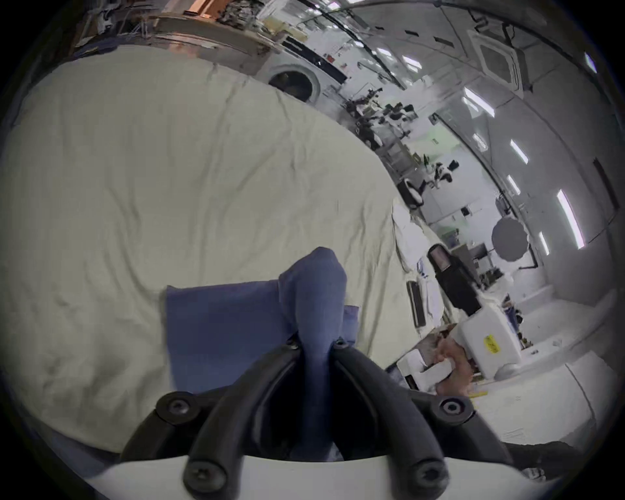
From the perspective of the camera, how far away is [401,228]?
68.8 centimetres

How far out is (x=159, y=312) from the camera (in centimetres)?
15.5

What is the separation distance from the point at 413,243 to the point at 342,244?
17.95 inches

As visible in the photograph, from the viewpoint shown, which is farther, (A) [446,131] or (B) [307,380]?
(A) [446,131]

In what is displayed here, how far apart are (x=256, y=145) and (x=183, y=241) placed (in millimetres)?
283

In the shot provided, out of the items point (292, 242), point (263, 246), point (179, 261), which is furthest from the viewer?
point (292, 242)

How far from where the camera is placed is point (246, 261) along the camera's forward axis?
0.26m

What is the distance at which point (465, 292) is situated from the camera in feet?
0.66

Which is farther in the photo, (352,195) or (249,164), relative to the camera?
(352,195)

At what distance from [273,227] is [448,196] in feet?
16.61

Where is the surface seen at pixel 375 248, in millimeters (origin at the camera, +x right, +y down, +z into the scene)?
(177, -6, 508)

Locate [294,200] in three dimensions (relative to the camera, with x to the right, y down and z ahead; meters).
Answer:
(-0.038, -0.104, 0.374)

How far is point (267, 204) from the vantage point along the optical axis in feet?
1.05

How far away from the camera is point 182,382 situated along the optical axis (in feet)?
0.44

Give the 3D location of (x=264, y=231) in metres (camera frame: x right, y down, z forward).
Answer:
(-0.079, -0.031, 0.296)

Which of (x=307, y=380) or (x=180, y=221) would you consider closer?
(x=307, y=380)

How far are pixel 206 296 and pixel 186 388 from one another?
11.4cm

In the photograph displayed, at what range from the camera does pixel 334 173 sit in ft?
1.78

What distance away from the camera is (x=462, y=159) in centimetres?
341.8

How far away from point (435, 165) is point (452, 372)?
4.49 m

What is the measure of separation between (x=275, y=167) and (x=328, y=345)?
0.38 meters

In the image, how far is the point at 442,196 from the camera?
3.87 m

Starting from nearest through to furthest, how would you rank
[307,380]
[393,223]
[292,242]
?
[307,380] < [292,242] < [393,223]
